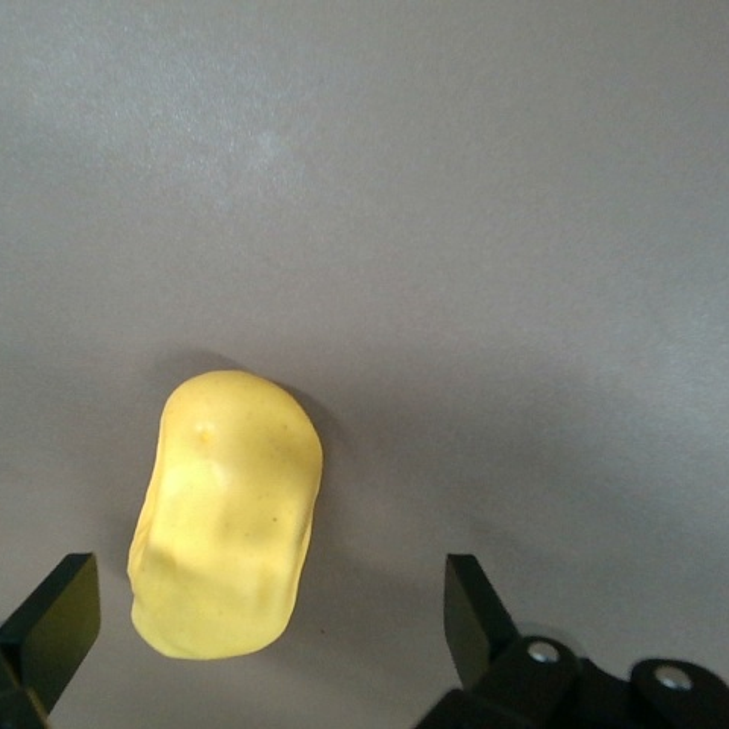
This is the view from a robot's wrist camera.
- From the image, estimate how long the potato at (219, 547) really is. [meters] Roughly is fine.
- Somewhere around 0.08 meters.
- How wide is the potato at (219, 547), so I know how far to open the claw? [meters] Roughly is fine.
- Approximately 0.05 meters.
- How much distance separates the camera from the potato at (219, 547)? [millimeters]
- Approximately 161 millimeters.
